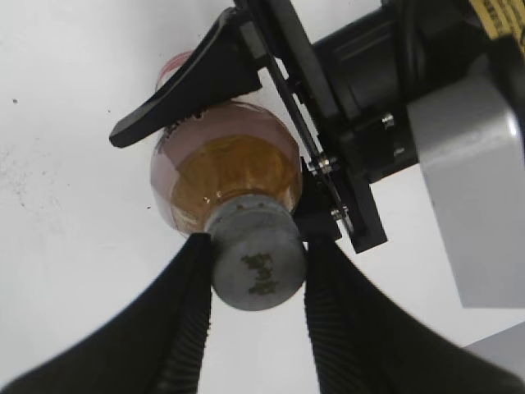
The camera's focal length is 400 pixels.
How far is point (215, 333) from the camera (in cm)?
41.2
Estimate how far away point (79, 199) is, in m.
0.318
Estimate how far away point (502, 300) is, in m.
0.117
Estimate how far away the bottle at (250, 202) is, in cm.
15.0
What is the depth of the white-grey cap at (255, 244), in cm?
11.7
